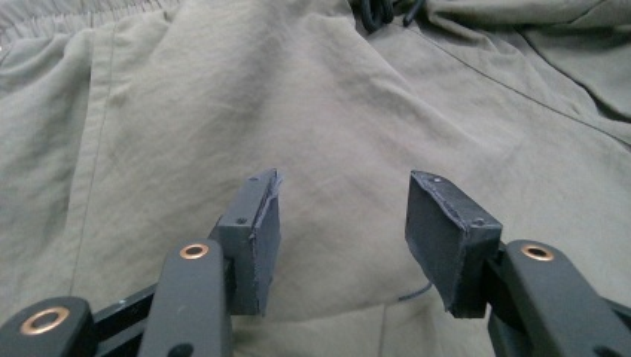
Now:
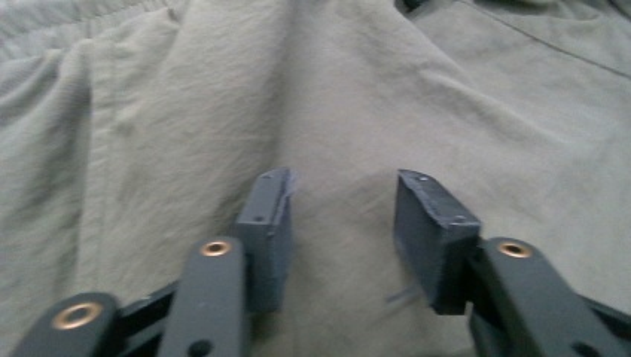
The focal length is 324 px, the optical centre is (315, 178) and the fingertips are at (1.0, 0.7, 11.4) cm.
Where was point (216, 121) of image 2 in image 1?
[200, 105]
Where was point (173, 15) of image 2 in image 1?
[167, 16]
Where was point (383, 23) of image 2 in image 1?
[343, 39]
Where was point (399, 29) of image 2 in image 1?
[356, 45]
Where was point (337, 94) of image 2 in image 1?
[303, 93]
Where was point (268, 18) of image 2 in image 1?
[245, 15]
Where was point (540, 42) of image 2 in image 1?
[471, 68]
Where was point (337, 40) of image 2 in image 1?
[305, 50]
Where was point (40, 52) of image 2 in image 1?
[48, 35]
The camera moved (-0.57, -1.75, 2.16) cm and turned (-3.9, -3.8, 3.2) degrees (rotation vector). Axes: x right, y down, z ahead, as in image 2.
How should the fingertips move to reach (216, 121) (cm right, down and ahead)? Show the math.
Match in image 1: (200, 105)
Lens distortion: small
With the camera's turn undone = (200, 105) rotated by (3.9, 3.8, -3.2) degrees = (217, 89)
Shift in y = 89 - 121 = -32 px
Pixels from centre = 89 - 178 = -89 px
Depth = (focal length * move down - pixels from centre * move ahead) / shift = (324 * (-1.75) - (-89) * 2.16) / (-32) = (-567 - (-192.24)) / (-32) = -374.76 / (-32) = 11.7 cm
Right of the camera = (x - centre x) * depth / focal length = (216 - 315) * 11.7 / 324 = -3.6 cm
Down from the camera = (y - centre y) * depth / focal length = (121 - 178) * 11.7 / 324 = -2.1 cm
Offset = (right, down, depth) - fingertips = (-3.6, -2.1, 11.7) - (1.0, 0.7, 11.4) = (-4.6, -2.8, 0.3) cm
Between the fingers? no
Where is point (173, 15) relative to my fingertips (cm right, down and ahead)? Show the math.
Match in image 1: (167, 16)
Lens distortion: small, but the point shifts too little to triangulate reliably
Depth ~ 17.6 cm
Right of the camera ~ -7.8 cm
Down from the camera ~ -9.0 cm
Offset = (right, down, depth) - fingertips = (-7.8, -9.0, 17.6) - (1.0, 0.7, 11.4) = (-8.8, -9.7, 6.2) cm
Between the fingers? no
